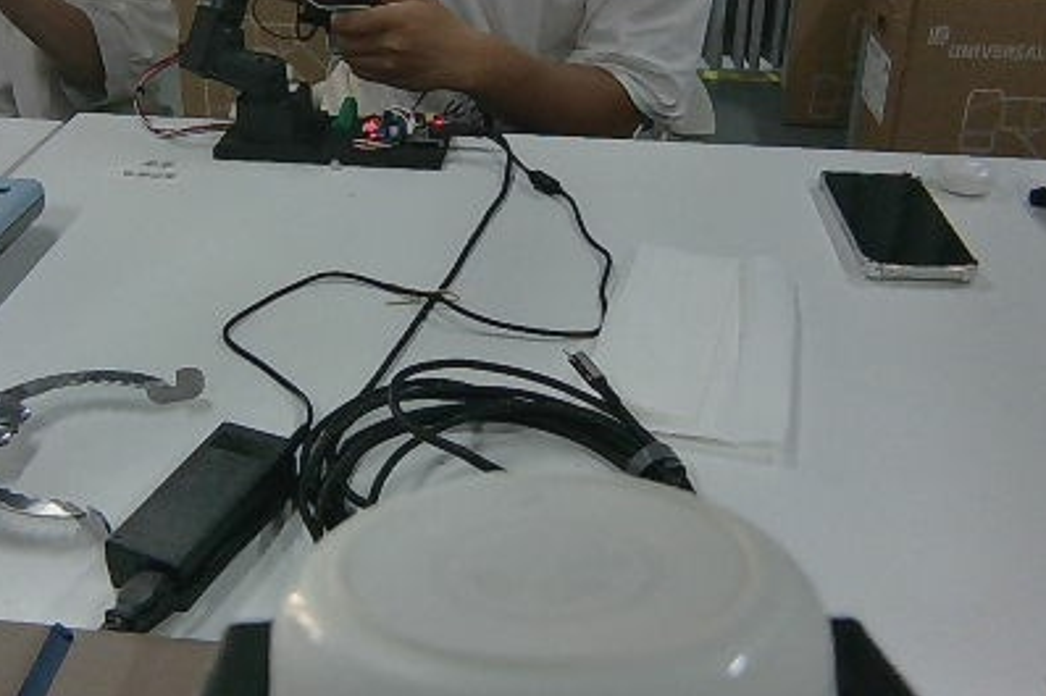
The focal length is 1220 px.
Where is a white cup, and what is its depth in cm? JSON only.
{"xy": [534, 671], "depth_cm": 10.9}
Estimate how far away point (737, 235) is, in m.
0.92
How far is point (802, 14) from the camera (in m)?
2.95
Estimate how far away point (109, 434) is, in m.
0.70
